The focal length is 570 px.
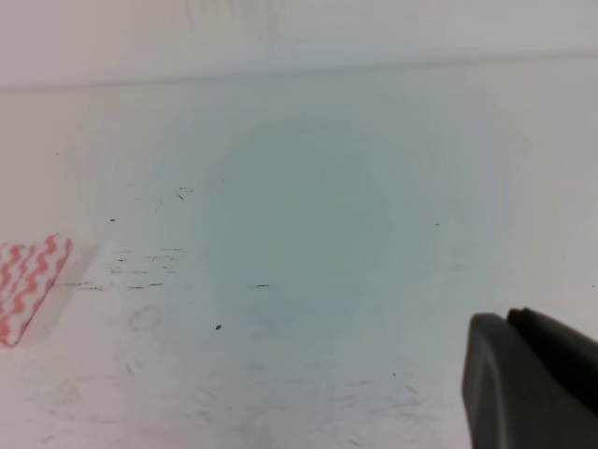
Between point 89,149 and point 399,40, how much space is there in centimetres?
36.0

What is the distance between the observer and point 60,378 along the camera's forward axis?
1.098 ft

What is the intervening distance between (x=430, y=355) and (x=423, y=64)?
17.35 inches

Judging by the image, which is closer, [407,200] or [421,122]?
[407,200]

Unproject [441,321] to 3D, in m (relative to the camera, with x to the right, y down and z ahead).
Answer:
(0.093, 0.049, 0.350)

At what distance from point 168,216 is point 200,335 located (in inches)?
5.90

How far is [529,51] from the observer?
0.646 m

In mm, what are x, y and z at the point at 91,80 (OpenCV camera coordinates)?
(-250, -202, 725)

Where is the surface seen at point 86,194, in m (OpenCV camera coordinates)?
(-0.182, -0.042, 0.515)

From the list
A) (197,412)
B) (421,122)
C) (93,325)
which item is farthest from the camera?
(421,122)

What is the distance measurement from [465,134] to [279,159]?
175mm

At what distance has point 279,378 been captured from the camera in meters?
0.322

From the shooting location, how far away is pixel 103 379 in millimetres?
332

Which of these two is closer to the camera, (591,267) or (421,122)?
(591,267)

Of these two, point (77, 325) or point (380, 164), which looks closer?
point (77, 325)

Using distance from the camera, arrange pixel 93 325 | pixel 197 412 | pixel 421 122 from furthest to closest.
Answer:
pixel 421 122 > pixel 93 325 > pixel 197 412

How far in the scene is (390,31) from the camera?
64.2 centimetres

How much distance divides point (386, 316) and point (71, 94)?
55.8 cm

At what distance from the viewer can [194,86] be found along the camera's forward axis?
72.1 cm

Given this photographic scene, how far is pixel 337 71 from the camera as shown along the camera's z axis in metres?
0.679

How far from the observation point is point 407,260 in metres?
0.399

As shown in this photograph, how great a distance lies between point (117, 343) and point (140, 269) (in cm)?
7.3

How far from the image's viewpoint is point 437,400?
302 millimetres
